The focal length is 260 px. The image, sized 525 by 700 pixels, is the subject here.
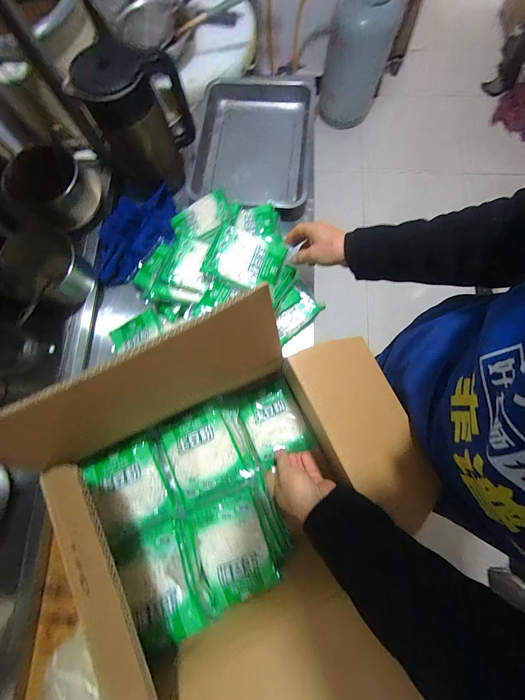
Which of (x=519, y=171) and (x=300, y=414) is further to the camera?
(x=519, y=171)

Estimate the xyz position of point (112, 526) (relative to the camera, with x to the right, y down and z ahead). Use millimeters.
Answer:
(-228, 269, 397)

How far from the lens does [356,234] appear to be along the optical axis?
451mm

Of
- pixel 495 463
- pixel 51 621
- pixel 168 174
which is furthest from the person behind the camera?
pixel 168 174

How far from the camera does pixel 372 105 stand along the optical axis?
1.627 metres

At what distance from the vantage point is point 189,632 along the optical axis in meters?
0.367

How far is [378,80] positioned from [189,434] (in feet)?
7.765

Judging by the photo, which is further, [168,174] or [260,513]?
[168,174]

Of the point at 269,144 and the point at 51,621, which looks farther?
the point at 269,144

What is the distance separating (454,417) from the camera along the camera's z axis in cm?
31.1

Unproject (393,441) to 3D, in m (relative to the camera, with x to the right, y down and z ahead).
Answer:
(0.197, 0.138, 0.394)

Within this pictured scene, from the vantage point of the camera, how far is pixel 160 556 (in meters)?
0.401

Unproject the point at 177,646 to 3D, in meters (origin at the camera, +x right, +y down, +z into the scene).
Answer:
(-0.116, 0.403, 0.354)

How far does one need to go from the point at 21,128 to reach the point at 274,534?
46.78 inches

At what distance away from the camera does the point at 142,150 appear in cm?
59.8

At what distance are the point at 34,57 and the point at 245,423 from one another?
78.0 centimetres

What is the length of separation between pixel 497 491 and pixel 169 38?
4.108 ft

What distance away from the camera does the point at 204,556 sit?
16.10 inches

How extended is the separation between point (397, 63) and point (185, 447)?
253.4 cm

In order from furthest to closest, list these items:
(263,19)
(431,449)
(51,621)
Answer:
(263,19), (51,621), (431,449)

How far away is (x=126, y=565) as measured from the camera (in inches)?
15.40

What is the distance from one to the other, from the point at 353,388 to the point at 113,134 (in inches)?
27.78

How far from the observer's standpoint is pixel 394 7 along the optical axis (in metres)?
1.259
